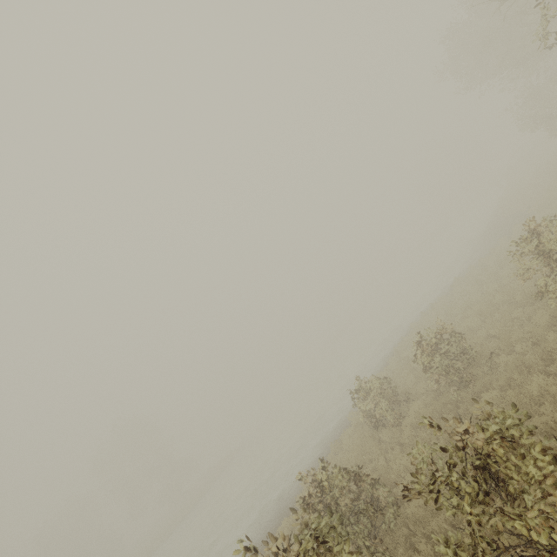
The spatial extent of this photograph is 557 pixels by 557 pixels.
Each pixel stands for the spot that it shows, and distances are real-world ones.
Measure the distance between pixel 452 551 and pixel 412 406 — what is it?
6.82 metres

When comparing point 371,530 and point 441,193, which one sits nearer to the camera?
point 371,530

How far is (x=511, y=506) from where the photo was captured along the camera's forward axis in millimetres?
3471

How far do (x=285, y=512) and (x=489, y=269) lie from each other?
51.9 ft

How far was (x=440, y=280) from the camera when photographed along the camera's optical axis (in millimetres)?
26141

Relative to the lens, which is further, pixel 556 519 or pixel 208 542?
pixel 208 542

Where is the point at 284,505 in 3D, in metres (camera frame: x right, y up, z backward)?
(0.27, -11.01, -13.52)

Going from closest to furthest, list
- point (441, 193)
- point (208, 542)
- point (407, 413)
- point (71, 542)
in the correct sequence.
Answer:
point (407, 413) → point (208, 542) → point (71, 542) → point (441, 193)

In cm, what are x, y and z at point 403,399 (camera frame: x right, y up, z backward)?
(483, -470, -1078)

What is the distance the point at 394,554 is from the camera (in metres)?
5.93

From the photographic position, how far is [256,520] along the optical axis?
15039mm

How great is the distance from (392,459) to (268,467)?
17.3 m

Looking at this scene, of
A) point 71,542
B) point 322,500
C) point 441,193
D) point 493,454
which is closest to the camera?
point 493,454

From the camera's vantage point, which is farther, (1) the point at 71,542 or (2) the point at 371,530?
(1) the point at 71,542

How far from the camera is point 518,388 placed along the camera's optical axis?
6789mm
